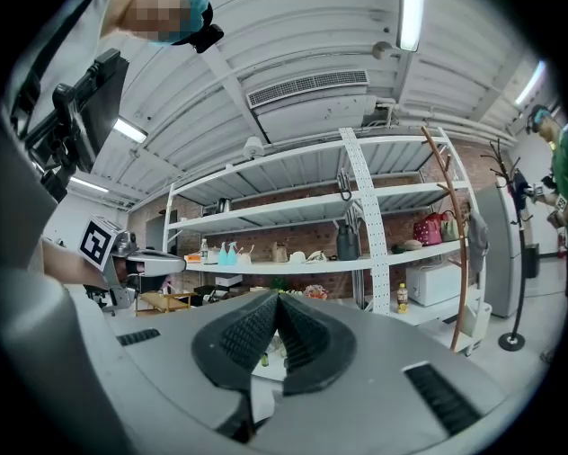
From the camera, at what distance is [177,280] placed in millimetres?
1941

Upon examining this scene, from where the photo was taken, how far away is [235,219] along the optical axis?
115.5 cm

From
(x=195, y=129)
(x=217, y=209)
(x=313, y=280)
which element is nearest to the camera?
(x=217, y=209)

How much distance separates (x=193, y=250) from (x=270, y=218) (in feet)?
5.03

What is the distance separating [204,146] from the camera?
1.91 metres

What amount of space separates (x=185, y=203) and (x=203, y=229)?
4.004 feet

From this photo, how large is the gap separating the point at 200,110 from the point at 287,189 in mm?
1580

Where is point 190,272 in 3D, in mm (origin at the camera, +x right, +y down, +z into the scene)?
(-1475, 715, 1868)

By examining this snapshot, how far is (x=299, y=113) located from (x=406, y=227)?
170.8 centimetres

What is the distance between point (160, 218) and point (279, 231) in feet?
6.18

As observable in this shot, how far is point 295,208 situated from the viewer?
2.938 feet

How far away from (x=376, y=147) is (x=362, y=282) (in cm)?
121.3

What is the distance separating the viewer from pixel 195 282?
1815 millimetres

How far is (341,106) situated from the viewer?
3.678 feet

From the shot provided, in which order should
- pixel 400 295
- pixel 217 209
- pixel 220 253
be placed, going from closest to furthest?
pixel 400 295 → pixel 220 253 → pixel 217 209

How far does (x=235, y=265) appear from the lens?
0.94 metres

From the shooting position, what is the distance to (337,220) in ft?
4.60

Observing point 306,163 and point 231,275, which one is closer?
point 306,163

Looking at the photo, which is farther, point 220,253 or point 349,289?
point 349,289

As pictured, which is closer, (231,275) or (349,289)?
(349,289)

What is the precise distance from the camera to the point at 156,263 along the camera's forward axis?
176 mm

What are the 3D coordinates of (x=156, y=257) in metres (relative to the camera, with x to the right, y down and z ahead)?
(-0.225, 0.055, 0.187)

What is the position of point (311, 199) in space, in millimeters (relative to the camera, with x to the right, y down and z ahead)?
(176, -181, 857)
